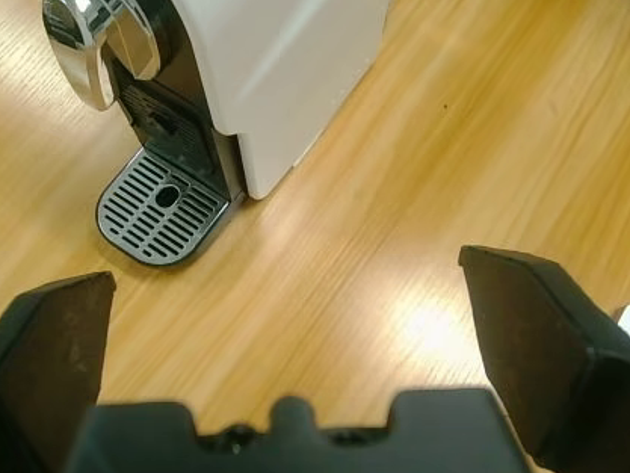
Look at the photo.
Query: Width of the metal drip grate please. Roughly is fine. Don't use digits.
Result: Eight centimetres
